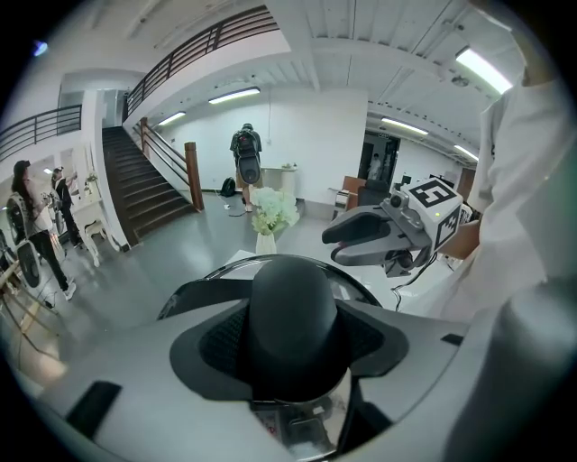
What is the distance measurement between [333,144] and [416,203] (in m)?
2.880

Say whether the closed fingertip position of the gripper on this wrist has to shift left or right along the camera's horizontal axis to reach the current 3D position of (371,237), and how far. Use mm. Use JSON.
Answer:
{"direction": "right", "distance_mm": 101}

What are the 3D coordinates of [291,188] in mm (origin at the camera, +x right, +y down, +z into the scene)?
(11, -893, 2626)

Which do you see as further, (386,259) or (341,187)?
(341,187)

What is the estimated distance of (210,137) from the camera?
2828 mm

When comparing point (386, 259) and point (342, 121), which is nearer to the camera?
point (386, 259)

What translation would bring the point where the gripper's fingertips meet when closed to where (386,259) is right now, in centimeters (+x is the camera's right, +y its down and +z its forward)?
(11.7, -1.9, 4.6)

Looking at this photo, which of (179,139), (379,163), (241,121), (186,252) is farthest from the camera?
(379,163)

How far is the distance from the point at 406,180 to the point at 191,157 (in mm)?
6111

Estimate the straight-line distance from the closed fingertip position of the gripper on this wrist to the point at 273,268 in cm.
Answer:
3.3

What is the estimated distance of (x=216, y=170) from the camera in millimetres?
3239

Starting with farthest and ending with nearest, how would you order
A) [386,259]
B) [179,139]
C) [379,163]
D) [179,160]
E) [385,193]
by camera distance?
1. [379,163]
2. [179,139]
3. [179,160]
4. [385,193]
5. [386,259]

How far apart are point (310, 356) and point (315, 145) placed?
306.2cm

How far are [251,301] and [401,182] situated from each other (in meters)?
5.736

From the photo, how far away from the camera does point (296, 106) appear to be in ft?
7.066

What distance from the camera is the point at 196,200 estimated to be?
226.8cm

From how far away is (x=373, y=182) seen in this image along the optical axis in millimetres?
1834

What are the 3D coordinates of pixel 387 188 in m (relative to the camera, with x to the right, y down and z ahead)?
(1.476, -0.691, 1.787)

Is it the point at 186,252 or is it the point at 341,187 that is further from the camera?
the point at 341,187

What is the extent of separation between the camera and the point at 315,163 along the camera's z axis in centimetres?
263.1

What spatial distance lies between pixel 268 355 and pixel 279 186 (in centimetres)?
309.4

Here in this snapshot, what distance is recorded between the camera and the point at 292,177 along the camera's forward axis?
2.536m

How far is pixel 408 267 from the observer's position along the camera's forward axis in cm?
16.6

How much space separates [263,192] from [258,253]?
0.677ft

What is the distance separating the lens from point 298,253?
70.90 inches

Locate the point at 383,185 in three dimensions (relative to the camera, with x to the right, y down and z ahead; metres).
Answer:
(1.409, -0.727, 1.784)

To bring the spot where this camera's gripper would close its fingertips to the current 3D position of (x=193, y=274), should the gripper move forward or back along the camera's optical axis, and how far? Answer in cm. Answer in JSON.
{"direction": "forward", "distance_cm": 105.5}
